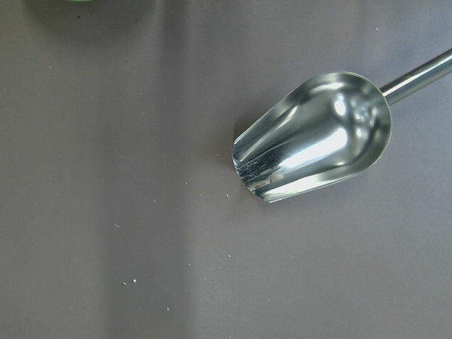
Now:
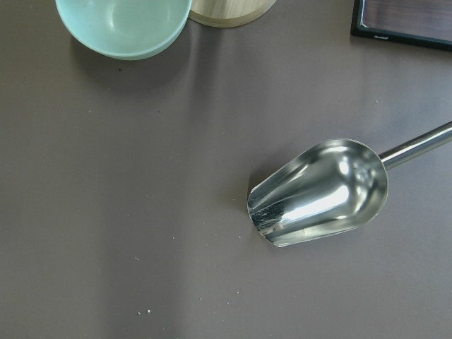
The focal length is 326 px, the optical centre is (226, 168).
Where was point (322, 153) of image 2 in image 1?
[314, 91]
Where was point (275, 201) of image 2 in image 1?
[264, 151]
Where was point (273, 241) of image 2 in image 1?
[264, 197]
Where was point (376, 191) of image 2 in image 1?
[379, 131]
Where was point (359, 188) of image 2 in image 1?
[358, 129]
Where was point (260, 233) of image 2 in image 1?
[249, 189]
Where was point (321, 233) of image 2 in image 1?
[318, 184]
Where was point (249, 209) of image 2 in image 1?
[236, 162]
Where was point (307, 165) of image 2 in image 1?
[297, 107]
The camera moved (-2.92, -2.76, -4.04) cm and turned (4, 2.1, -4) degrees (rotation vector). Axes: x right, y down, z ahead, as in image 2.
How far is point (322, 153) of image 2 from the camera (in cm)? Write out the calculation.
Match in image 1: (314, 91)
Lens distortion: small
Corrected for the turn = (314, 91) rotated by (-4, -2.1, 4) degrees = (304, 121)
Parallax in y = 121 - 153 = -32 px
Pixels from centre = 121 - 168 = -47 px
Depth = (focal length * move down - pixels from centre * move ahead) / parallax = (326 * (-2.76) - (-47) * (-4.04)) / (-32) = (-899.76 - 189.88) / (-32) = -1089.64 / (-32) = 34.1 cm
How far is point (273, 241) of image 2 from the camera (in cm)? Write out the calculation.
Match in image 1: (264, 197)
Lens distortion: small
Corrected for the turn = (264, 197) rotated by (-4, -2.1, 4) degrees = (249, 222)
Parallax in x = 249 - 273 = -24 px
Pixels from centre = 249 - 226 = 23 px
Depth = (focal length * move right - pixels from centre * move ahead) / parallax = (326 * (-2.92) - 23 * (-4.04)) / (-24) = (-951.92 - (-92.92)) / (-24) = -859 / (-24) = 35.8 cm
